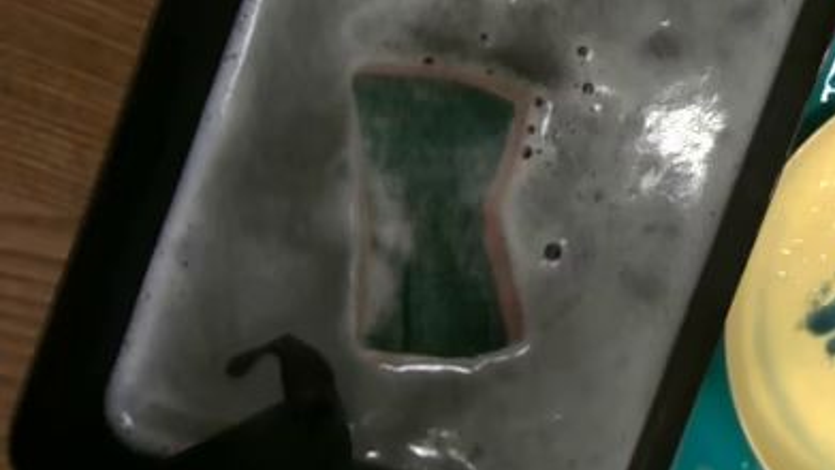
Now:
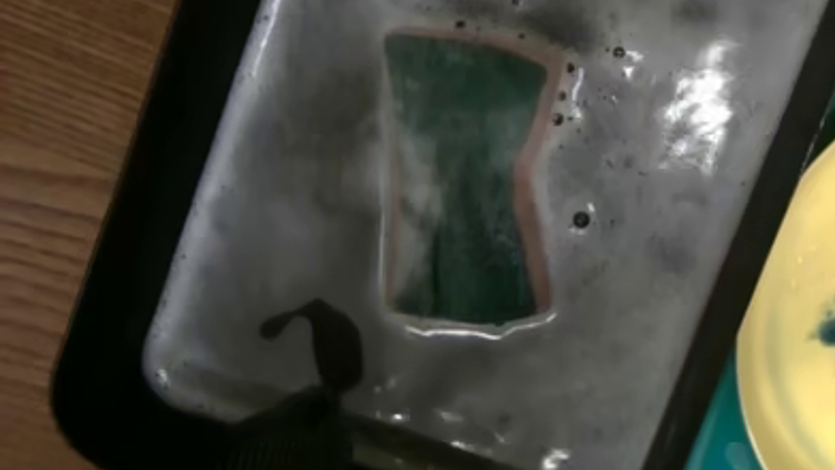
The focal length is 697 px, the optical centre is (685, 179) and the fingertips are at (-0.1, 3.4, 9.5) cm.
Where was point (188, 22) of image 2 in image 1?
[155, 63]
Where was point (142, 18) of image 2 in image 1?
[96, 54]
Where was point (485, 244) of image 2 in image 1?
[456, 279]
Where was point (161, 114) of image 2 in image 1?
[126, 154]
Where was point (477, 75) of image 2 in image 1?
[445, 112]
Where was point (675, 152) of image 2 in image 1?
[645, 184]
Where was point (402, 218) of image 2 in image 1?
[372, 255]
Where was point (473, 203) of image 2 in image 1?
[443, 238]
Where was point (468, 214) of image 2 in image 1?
[439, 250]
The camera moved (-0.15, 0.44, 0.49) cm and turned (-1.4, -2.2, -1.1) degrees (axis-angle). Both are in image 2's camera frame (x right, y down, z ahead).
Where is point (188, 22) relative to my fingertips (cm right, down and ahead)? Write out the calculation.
Same point in image 1: (155, 63)
Lens distortion: small
Without the rotation = (155, 63) rotated by (1.4, 2.2, 1.1) degrees = (196, 39)
Shift in y = 39 - 22 = 17 px
Pixels from centre = 39 - 179 = -140 px
Depth = (focal length * move down - pixels from centre * move ahead) / shift = (697 * 0.44 - (-140) * 0.49) / 17 = (306.68 - (-68.6)) / 17 = 375.28 / 17 = 22.1 cm
Right of the camera ~ -16.0 cm
Down from the camera ~ -5.1 cm
Offset = (right, down, depth) - fingertips = (-16.0, -5.1, 22.1) - (-0.1, 3.4, 9.5) = (-15.9, -8.5, 12.6) cm
Between the fingers? no
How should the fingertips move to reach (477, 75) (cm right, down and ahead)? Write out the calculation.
Same point in image 1: (445, 112)
Lens distortion: small
Without the rotation = (445, 112) rotated by (1.4, 2.2, 1.1) degrees = (475, 91)
Shift in y = 91 - 75 = 16 px
Pixels from centre = 91 - 179 = -88 px
Depth = (focal length * move down - pixels from centre * move ahead) / shift = (697 * 0.44 - (-88) * 0.49) / 16 = (306.68 - (-43.12)) / 16 = 349.8 / 16 = 21.9 cm
Right of the camera = (x - centre x) * depth / focal length = (477 - 685) * 21.9 / 697 = -6.5 cm
Down from the camera = (y - centre y) * depth / focal length = (75 - 179) * 21.9 / 697 = -3.3 cm
Offset = (right, down, depth) - fingertips = (-6.5, -3.3, 21.9) - (-0.1, 3.4, 9.5) = (-6.4, -6.7, 12.4) cm
Between the fingers? no
